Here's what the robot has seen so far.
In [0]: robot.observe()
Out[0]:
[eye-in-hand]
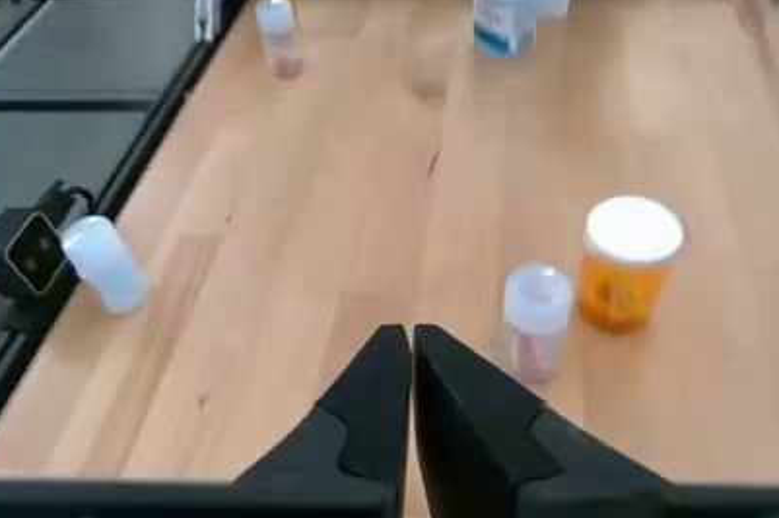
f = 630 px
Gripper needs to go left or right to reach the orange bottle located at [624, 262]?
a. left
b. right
b. right
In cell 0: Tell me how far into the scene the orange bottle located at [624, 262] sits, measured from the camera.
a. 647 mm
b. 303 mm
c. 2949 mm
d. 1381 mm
b. 303 mm
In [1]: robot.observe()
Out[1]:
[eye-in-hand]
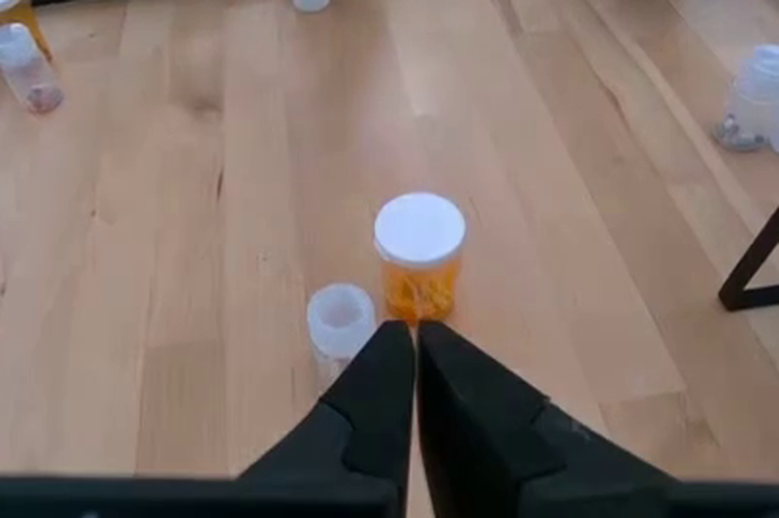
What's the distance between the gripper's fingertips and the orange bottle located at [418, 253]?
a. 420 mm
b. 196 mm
b. 196 mm
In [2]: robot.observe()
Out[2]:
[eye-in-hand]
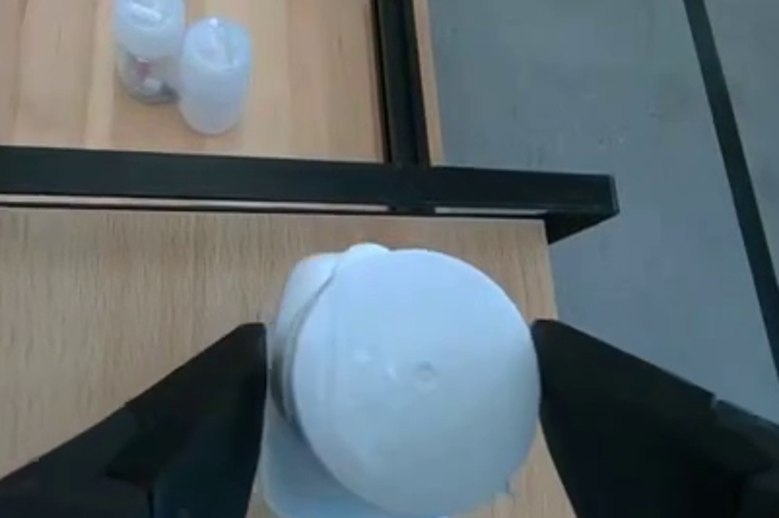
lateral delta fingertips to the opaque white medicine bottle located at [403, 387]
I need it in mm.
3 mm left
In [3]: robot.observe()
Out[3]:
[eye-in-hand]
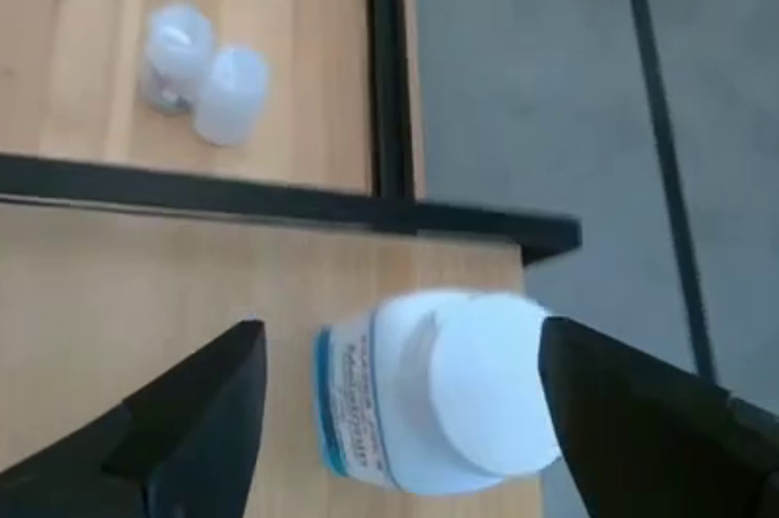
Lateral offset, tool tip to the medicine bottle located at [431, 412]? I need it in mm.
7 mm right
